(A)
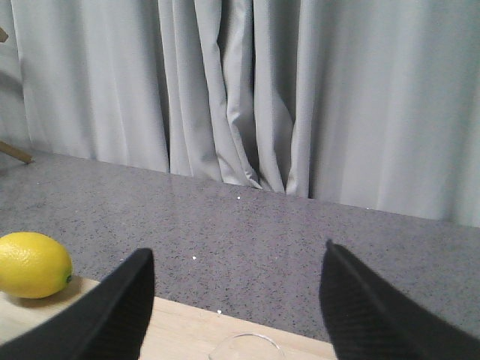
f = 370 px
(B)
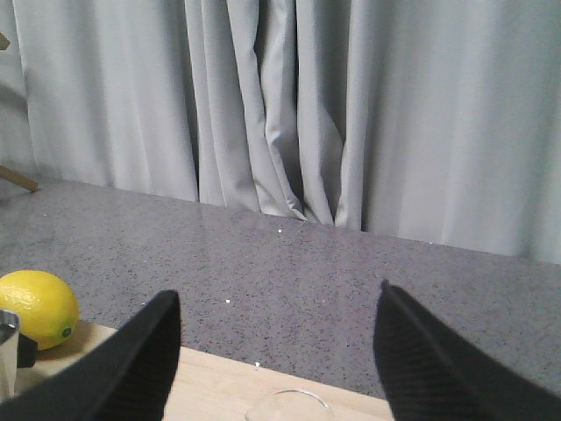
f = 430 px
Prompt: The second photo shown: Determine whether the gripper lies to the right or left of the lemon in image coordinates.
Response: right

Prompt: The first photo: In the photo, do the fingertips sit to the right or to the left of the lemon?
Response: right

